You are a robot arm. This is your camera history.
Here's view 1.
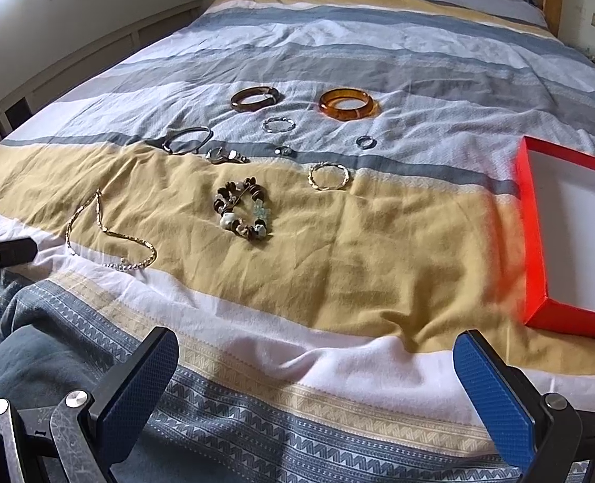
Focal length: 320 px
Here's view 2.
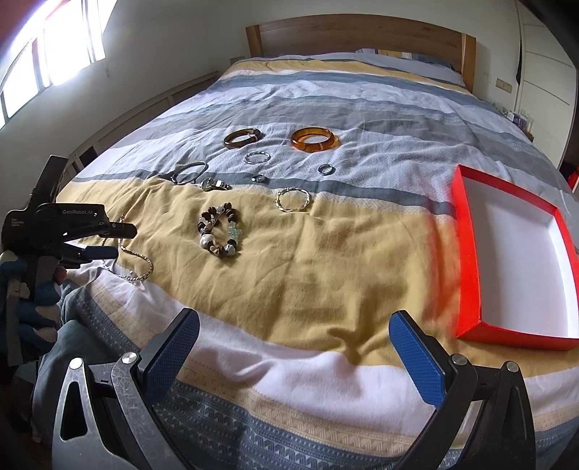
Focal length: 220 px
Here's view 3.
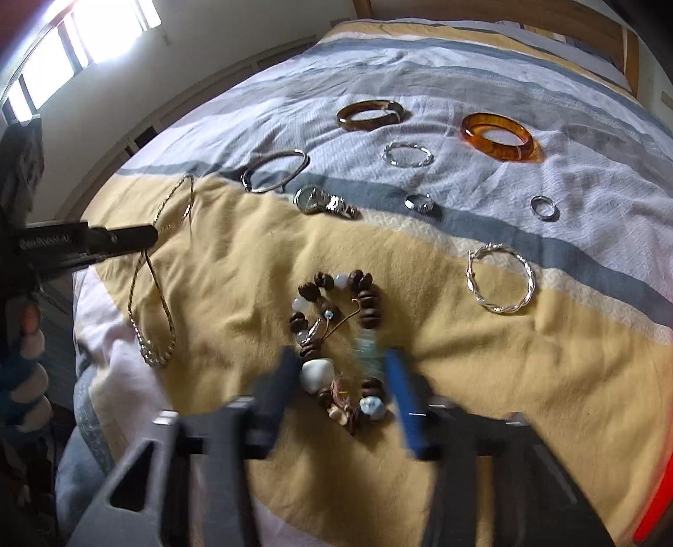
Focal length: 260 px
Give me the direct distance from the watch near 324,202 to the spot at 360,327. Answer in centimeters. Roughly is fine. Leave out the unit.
10
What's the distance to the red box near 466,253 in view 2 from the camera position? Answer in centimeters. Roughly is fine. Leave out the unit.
16
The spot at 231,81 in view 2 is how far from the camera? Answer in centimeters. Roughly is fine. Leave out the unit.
106
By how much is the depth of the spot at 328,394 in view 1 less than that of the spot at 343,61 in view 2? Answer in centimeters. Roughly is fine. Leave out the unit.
83
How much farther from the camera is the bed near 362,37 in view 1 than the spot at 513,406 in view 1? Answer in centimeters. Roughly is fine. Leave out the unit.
61
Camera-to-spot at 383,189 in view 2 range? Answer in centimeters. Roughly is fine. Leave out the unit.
25
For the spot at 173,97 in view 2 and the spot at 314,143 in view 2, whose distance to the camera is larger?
spot at 173,97 in view 2
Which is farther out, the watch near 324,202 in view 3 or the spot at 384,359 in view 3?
watch near 324,202 in view 3
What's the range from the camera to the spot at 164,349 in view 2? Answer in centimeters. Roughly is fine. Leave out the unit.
7
